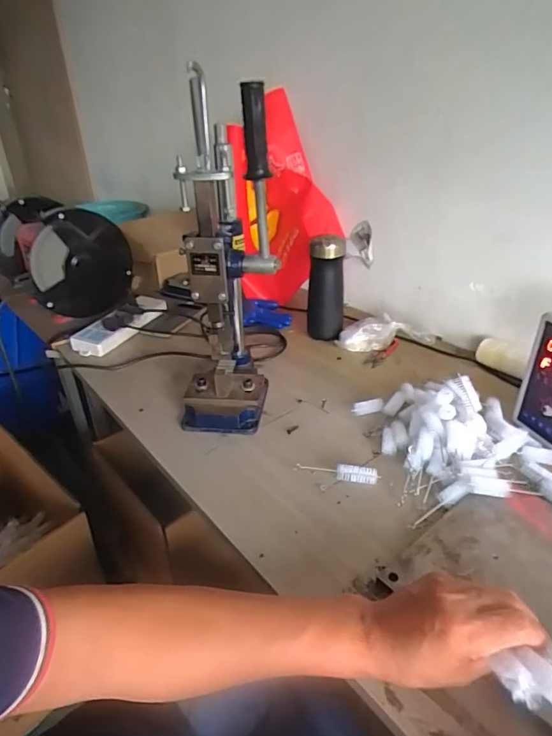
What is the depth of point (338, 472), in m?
0.573
